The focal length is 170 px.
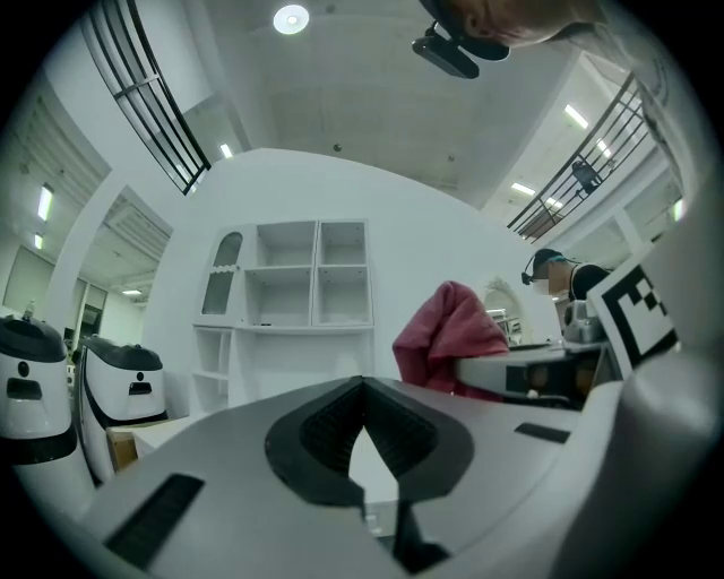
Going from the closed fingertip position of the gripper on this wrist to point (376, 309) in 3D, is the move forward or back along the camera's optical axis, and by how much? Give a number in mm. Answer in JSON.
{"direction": "forward", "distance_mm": 945}

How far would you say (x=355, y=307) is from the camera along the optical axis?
3.414 ft

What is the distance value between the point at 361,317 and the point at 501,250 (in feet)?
4.45

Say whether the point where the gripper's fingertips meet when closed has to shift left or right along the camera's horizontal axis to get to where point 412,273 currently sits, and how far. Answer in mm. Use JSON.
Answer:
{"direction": "right", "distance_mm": 334}

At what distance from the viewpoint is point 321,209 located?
4.378ft

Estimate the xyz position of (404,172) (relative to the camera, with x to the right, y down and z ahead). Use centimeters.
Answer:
(113.3, -319.5, 401.1)

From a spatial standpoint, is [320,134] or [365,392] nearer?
[365,392]

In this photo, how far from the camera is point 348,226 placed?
3.278 ft

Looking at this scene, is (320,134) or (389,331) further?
(320,134)

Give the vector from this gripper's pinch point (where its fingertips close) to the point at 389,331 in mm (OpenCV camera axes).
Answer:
(156, 198, 896)

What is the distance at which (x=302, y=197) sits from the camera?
4.569ft

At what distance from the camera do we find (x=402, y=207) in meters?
1.36

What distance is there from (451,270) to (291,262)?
1.15m

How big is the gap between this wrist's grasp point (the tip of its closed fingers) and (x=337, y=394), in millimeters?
34

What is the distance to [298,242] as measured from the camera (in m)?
1.14

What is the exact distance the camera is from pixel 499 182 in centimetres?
371.1

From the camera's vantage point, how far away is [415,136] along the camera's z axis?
3117 millimetres

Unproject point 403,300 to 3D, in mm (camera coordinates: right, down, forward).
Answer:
(262, 63, 1075)

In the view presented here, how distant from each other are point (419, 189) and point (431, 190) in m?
0.13

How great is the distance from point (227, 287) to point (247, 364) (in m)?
0.45

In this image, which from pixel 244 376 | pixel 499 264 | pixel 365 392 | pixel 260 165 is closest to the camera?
pixel 365 392

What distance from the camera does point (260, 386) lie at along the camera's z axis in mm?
867

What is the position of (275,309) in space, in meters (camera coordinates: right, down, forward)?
(-0.559, 0.122, 1.026)

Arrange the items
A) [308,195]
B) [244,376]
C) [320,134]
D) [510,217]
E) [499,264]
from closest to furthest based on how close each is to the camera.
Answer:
[244,376] < [499,264] < [308,195] < [320,134] < [510,217]

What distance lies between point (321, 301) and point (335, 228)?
452mm

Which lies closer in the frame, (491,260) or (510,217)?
(491,260)

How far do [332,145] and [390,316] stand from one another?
4.51 m
